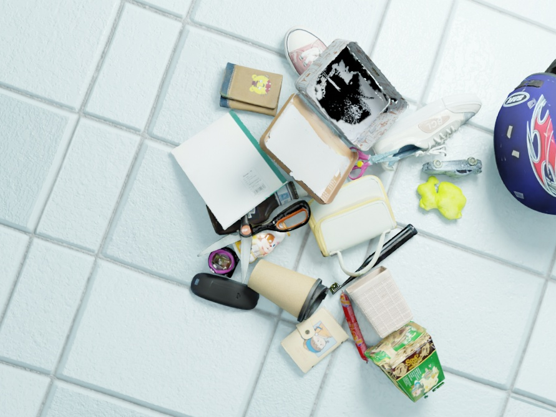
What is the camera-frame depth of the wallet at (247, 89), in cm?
114.3
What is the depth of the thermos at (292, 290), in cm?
111.0
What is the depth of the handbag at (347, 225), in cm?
112.7
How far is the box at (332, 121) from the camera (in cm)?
105.0
